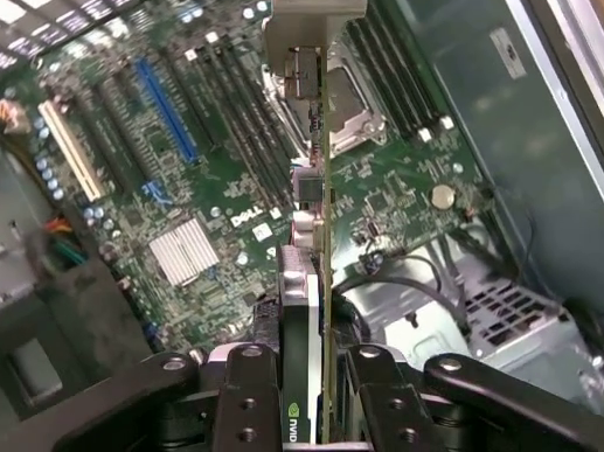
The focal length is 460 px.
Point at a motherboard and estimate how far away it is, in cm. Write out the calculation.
Pixel: (169, 139)
Endpoints: (72, 212), (412, 35)
Size in the image = sqrt((412 - 72)^2 + (212 - 35)^2) = 383 px
True size: about 31.2 cm
Distance from the camera = focal length * true size / size in the image = 460 * 31.2 / 383 = 37.5 cm
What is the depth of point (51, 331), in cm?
26.0
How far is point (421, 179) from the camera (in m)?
0.38
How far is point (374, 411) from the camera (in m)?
0.08
